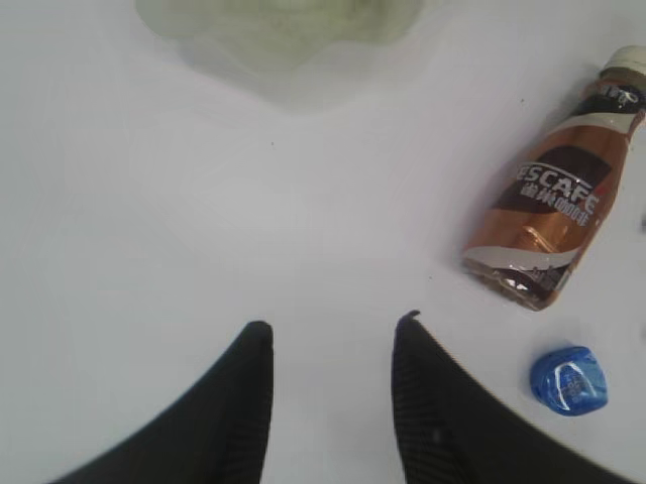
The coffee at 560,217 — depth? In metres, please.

0.267 m

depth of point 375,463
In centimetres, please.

31.7 cm

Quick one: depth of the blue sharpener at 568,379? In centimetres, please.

30.0 cm

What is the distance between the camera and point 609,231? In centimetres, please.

32.2 cm

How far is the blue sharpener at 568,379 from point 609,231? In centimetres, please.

9.9 cm

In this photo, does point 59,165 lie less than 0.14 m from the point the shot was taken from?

nope

